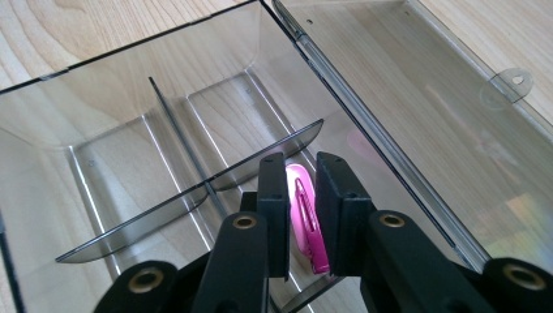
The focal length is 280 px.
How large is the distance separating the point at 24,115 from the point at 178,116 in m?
0.06

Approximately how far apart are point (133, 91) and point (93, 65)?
0.089 ft

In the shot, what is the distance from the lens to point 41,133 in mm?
130

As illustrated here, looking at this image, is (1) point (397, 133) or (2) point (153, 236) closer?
(2) point (153, 236)

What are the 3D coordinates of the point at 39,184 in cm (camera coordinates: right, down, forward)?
(-11.4, 1.3, 13.6)

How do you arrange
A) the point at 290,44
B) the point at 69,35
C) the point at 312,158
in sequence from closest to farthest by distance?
the point at 290,44, the point at 312,158, the point at 69,35

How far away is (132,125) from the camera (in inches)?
5.90

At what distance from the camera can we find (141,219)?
11.1 cm

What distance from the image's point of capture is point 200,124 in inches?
6.02

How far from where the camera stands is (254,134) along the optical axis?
15.3 centimetres

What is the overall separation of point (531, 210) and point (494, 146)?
1.49 inches

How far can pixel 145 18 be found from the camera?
0.18 m

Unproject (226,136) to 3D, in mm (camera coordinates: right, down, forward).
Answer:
(-26, -11, 151)

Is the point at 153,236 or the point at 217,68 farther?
the point at 217,68

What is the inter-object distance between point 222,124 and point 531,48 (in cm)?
21.4

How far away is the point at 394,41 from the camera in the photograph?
7.30 inches

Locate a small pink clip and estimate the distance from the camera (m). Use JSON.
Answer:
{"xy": [307, 221], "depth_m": 0.118}

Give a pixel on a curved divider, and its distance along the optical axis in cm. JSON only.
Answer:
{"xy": [194, 189], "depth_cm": 11.5}

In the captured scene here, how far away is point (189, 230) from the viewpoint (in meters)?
0.13
